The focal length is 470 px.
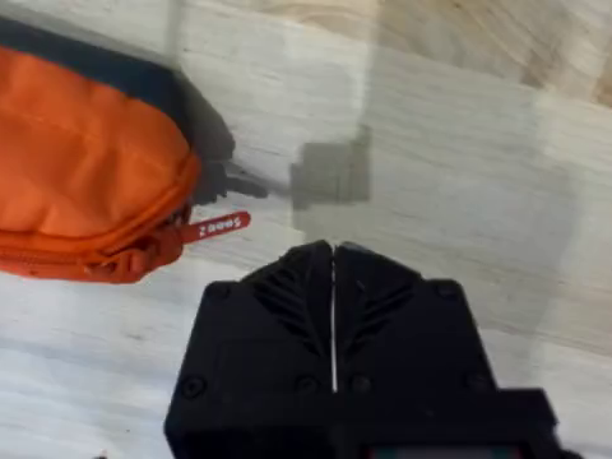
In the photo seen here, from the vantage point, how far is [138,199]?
17.5 centimetres

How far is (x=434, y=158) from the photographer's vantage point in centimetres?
21.9

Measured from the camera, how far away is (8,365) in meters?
0.34

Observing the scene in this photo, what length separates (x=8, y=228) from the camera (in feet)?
0.54

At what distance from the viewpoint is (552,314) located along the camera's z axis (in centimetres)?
26.0

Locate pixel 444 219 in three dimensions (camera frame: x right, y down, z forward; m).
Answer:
(0.071, -0.005, 0.236)

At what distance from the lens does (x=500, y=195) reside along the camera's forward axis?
0.23m

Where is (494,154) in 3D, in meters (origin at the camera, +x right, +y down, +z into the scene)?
(0.088, -0.035, 0.215)

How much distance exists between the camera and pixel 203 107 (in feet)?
0.72

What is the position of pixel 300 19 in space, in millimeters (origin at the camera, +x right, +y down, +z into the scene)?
(-2, -88, 194)

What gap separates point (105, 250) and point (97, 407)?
9.07 inches

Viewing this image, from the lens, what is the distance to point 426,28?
0.19 metres

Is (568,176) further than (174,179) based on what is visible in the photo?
Yes

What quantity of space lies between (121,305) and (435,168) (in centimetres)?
20.4

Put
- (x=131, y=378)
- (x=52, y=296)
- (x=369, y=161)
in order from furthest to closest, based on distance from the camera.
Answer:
(x=131, y=378), (x=52, y=296), (x=369, y=161)

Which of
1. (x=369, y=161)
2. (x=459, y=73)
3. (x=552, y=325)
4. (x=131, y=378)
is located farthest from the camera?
(x=131, y=378)

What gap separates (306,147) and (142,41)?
8.5 centimetres

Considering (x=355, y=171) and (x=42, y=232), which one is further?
(x=355, y=171)

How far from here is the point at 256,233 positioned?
0.25m

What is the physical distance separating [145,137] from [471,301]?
19.1cm

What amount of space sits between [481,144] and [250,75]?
4.34 inches

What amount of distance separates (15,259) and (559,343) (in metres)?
0.28

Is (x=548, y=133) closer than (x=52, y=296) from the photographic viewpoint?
Yes
